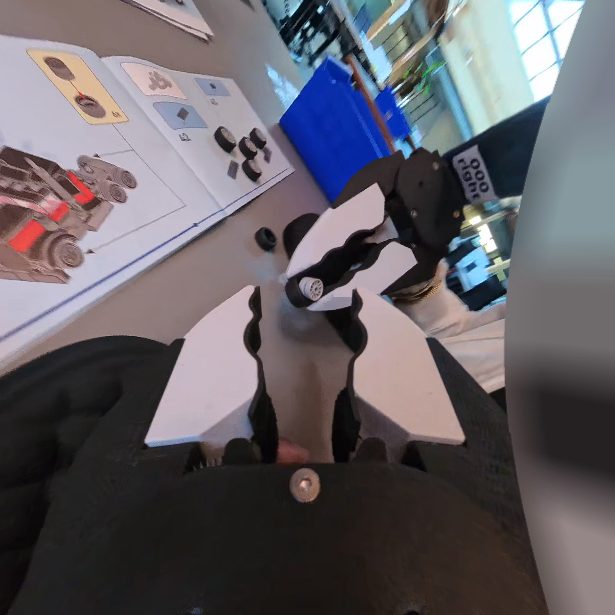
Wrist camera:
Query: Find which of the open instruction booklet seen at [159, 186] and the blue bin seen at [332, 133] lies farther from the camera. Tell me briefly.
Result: The blue bin, I'd say.
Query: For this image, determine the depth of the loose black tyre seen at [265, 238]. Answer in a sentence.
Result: It's 23.6 centimetres away.
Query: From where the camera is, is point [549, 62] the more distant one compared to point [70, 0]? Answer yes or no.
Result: Yes.
